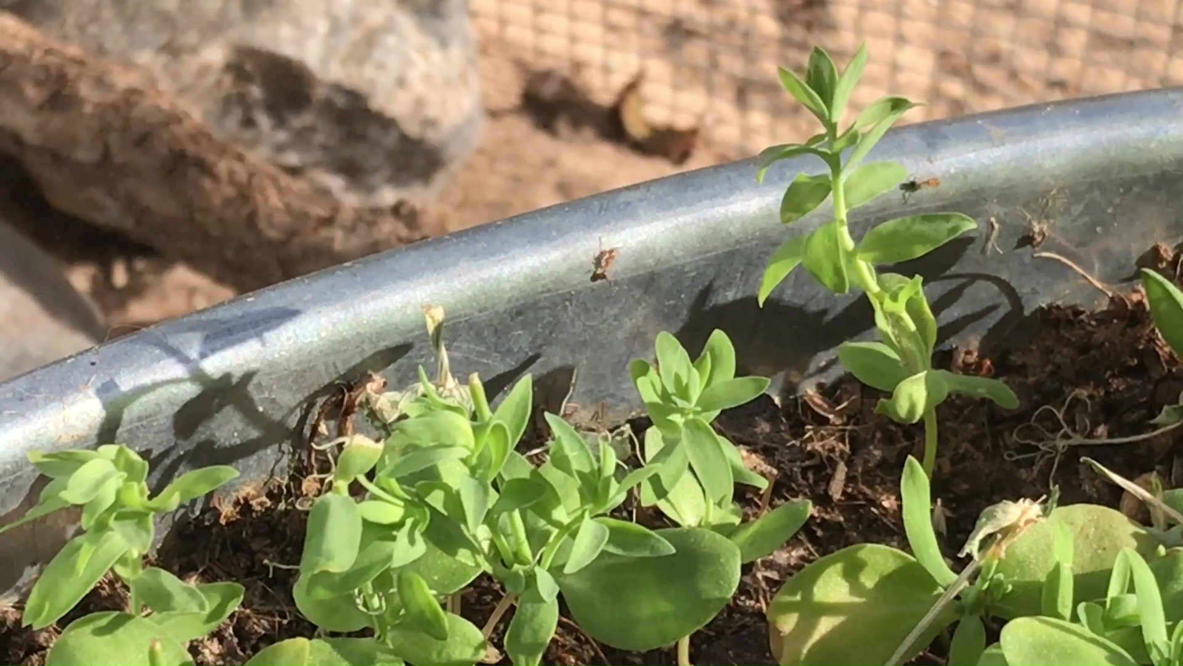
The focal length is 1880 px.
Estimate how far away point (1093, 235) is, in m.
0.346
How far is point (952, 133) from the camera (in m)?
0.339
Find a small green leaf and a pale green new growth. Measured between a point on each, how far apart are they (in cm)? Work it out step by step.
Small green leaf: pixel (654, 591), depth ≈ 28.7 cm
Pale green new growth: pixel (874, 246), depth ≈ 31.0 cm
Gap in the image plane ≈ 6.5 cm
Depth gap = 31.0 - 28.7 = 2.3 cm
Distance = √(gap in the image plane² + depth gap²) = √(6.5² + 2.3²) = 6.9 cm
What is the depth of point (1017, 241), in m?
0.343
